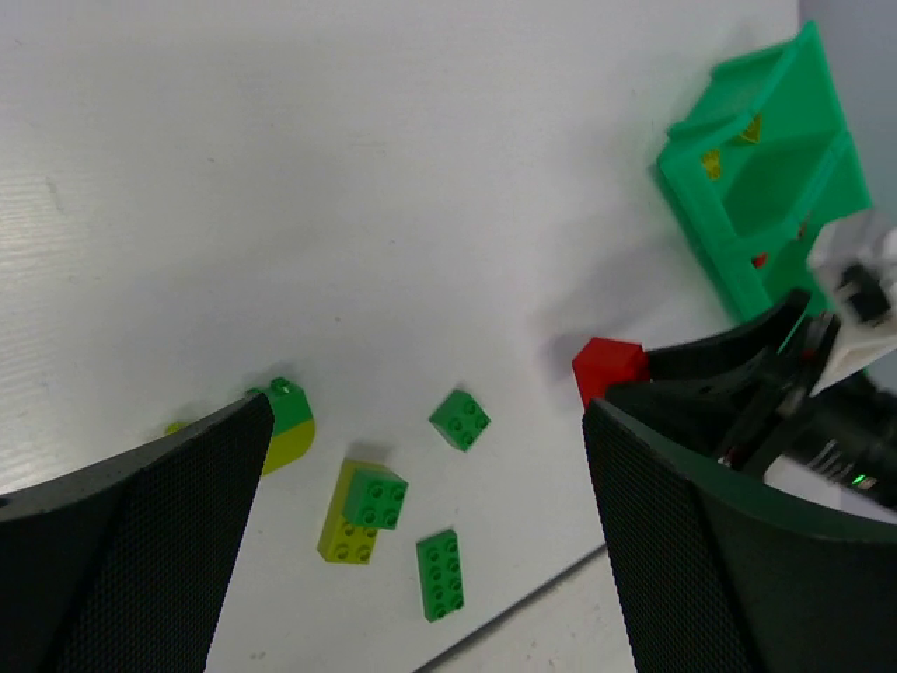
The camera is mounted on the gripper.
Is the yellow-green lego near x=344, y=543 less than 6 inches from where the fingers end? True or false?
Answer: false
